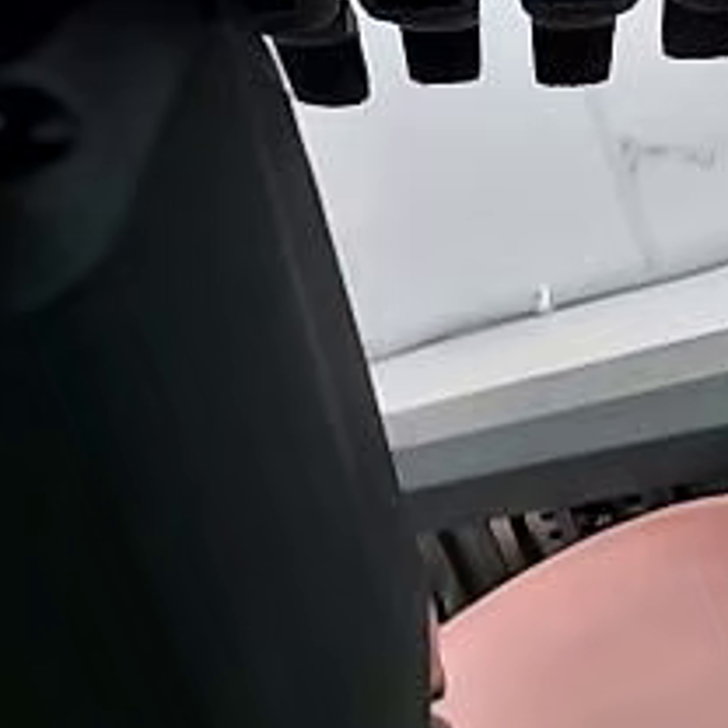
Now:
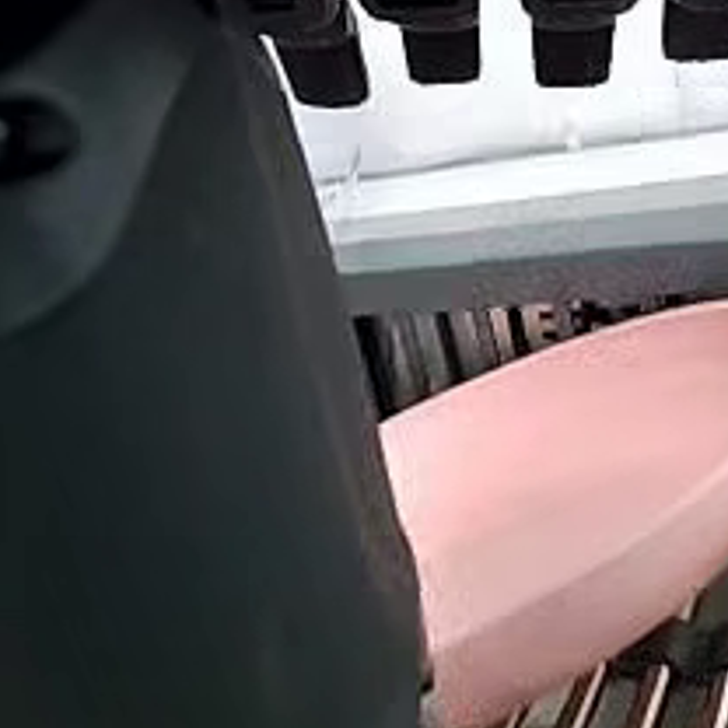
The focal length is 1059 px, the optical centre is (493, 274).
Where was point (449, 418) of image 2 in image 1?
[473, 638]
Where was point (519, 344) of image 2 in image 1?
[529, 552]
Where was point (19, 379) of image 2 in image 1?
on the gripper
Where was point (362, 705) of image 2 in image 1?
on the gripper
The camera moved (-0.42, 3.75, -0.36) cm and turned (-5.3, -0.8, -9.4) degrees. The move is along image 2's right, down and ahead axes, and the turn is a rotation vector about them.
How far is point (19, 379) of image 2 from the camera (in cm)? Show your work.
In image 1: it moves with the camera, so can't triangulate
Estimated depth ≈ 5.2 cm
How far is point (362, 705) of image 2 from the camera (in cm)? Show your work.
In image 1: it moves with the camera, so can't triangulate
Estimated depth ≈ 6.8 cm
